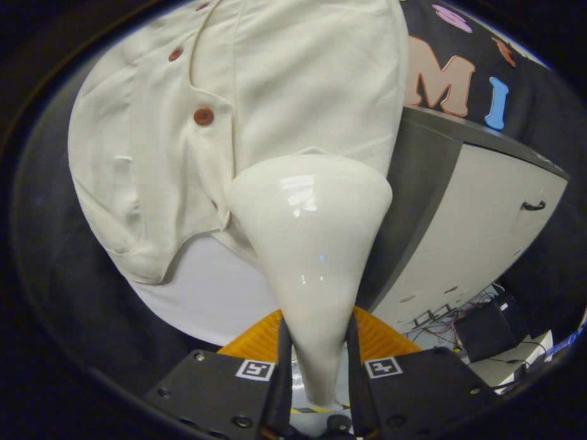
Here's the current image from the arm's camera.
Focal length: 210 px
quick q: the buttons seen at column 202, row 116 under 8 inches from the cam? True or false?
true
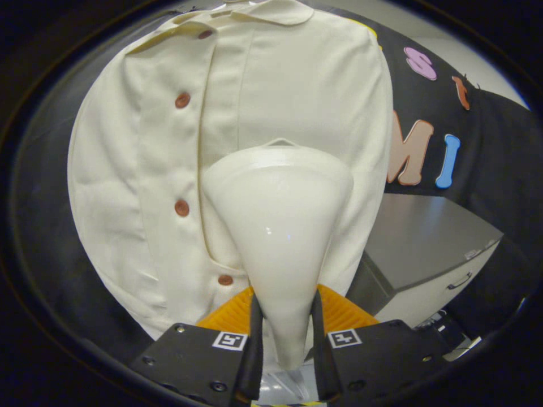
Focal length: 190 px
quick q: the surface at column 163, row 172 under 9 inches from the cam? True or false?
true
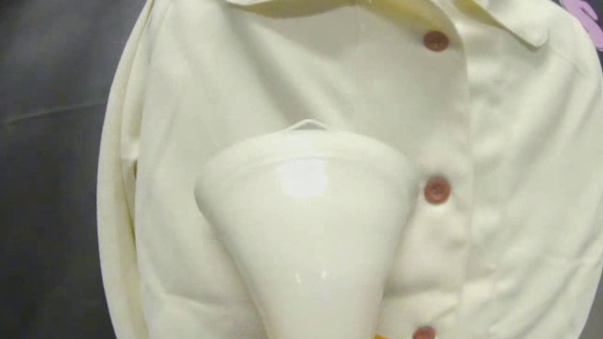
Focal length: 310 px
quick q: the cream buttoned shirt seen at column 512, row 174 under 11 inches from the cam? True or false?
true
